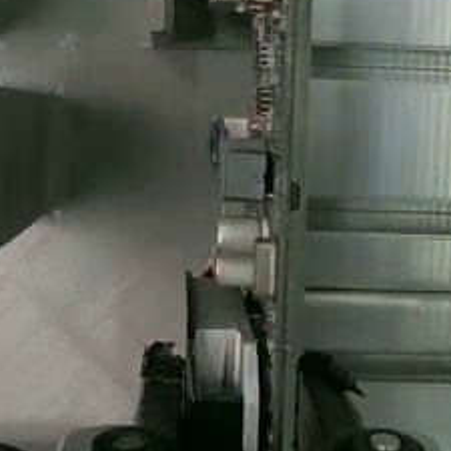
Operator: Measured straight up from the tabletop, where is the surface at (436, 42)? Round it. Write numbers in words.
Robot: zero centimetres
